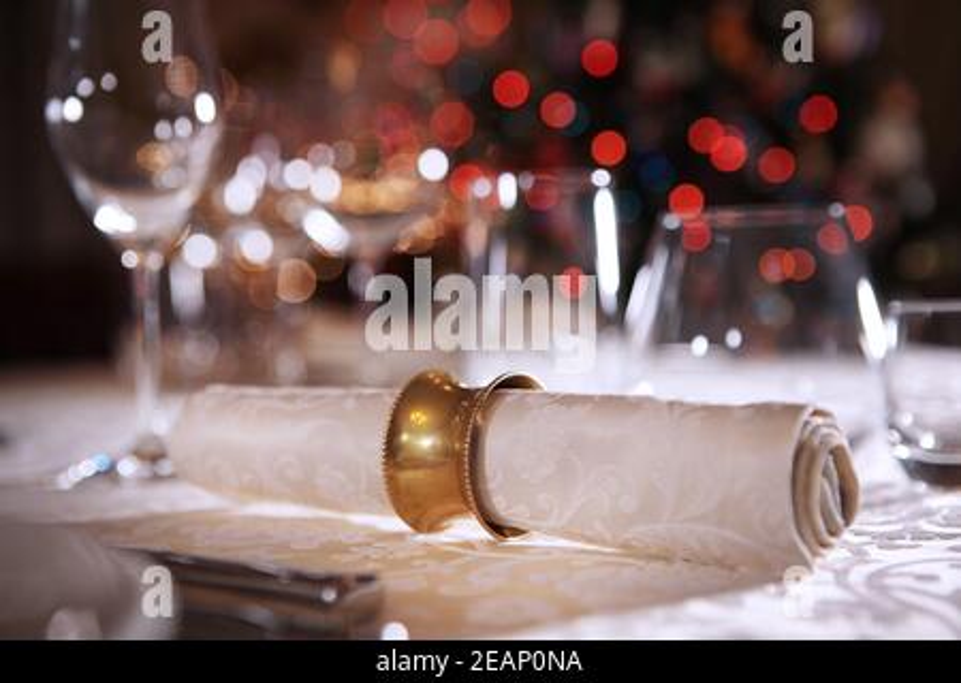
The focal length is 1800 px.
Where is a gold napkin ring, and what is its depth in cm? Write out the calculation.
Location: (440, 451)
Edges: (428, 532), (453, 378)
Span in the image = sqrt((453 - 428)^2 + (532 - 378)^2) = 156 px
Actual span: about 4.7 cm
Distance from the camera = focal length * actual span / span in the image = 1800 * 4.7 / 156 = 54.2 cm
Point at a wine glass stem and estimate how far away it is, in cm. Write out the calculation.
Location: (148, 344)
Edges: (144, 440), (148, 255)
Span in the image = sqrt((148 - 144)^2 + (440 - 255)^2) = 185 px
Actual span: about 7.6 cm
Distance from the camera = focal length * actual span / span in the image = 1800 * 7.6 / 185 = 73.9 cm
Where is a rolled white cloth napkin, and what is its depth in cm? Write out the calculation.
Location: (554, 470)
Edges: (169, 438), (855, 489)
Span in the image = sqrt((855 - 169)^2 + (489 - 438)^2) = 688 px
Actual span: about 20.0 cm
Distance from the camera = focal length * actual span / span in the image = 1800 * 20.0 / 688 = 52.3 cm
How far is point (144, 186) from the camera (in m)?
0.71
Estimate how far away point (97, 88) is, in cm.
70.0
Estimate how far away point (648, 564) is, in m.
0.52
